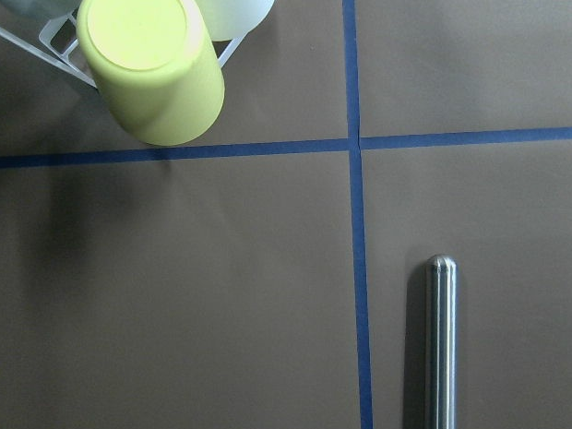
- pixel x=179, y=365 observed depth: 35.8 cm.
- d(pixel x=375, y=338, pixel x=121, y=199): 23.8 cm.
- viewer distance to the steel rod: 33.6 cm.
